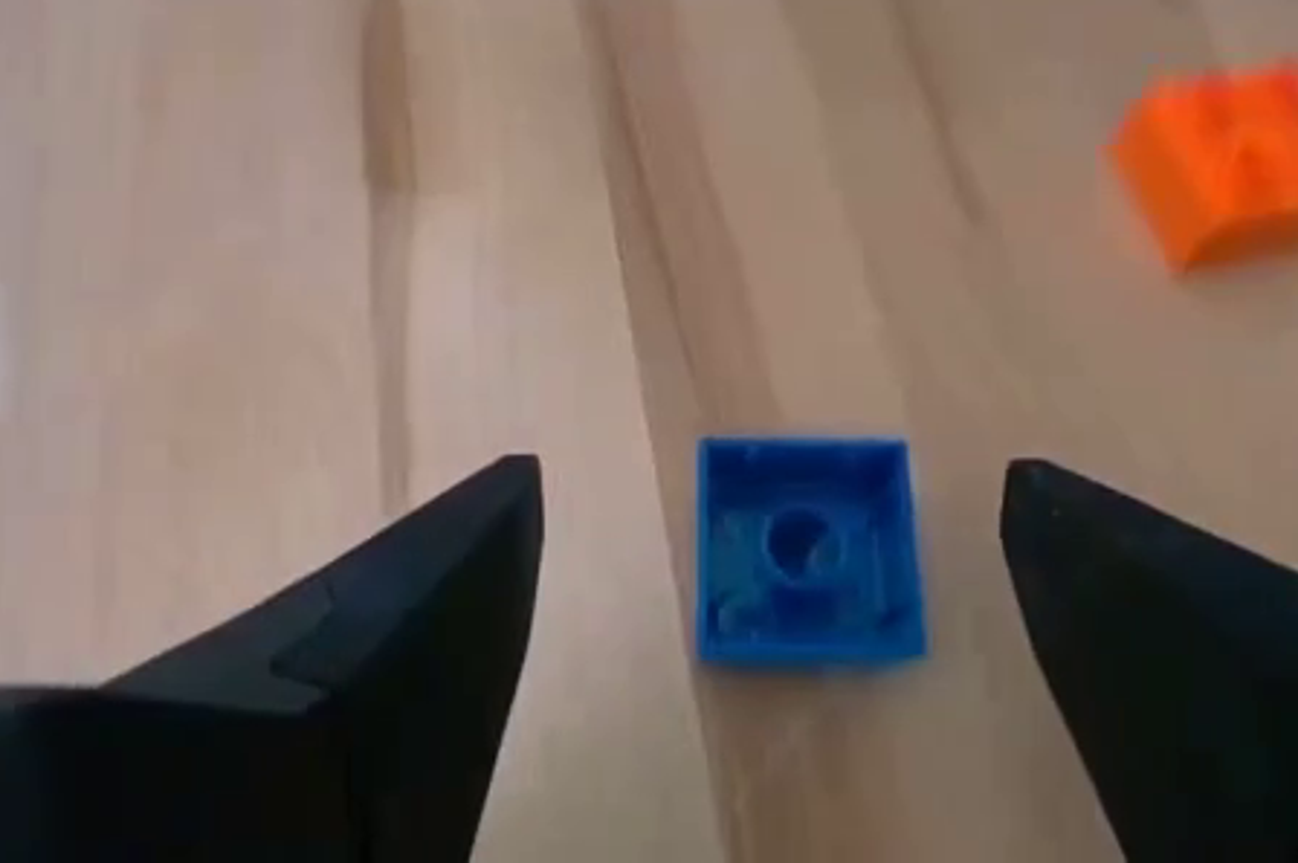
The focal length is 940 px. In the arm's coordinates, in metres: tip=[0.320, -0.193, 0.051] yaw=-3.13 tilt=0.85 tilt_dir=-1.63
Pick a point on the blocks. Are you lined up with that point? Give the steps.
Blocks: pixel (809, 554)
Where the gripper would land if lowered straight down: (738, 589)
Offset right in the picture ≈ 0.011 m
Offset up in the picture ≈ 0.006 m
Picture right, in the arm's axes = (cos(yaw), sin(yaw)) = (cos(-3.13), sin(-3.13)) = (-1.000, -0.012)
Picture up, in the arm's axes = (-sin(yaw), cos(yaw)) = (0.012, -1.000)
Move = offset right * picture right + offset up * picture up = 0.011 * (-1.000, -0.012) + 0.006 * (0.012, -1.000) = (-0.011, -0.006) m
Goal = tip + move = (0.320, -0.193) + (-0.011, -0.006) = (0.309, -0.199) m
Length of the move = sqrt((-0.011)^2 + (-0.006)^2) = 0.013 m
Lined up (within 0.02 m)? 0.013 < 0.02, so yes
